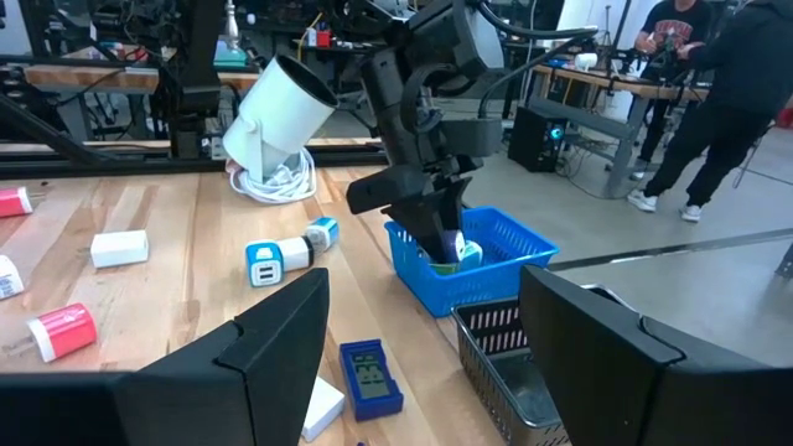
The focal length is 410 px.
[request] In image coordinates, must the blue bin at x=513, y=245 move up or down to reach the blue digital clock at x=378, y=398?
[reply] Down
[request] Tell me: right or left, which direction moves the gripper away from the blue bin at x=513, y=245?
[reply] Left
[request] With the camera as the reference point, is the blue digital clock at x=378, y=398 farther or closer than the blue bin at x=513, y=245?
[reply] Closer
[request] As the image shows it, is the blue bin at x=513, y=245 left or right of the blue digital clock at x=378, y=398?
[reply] Right
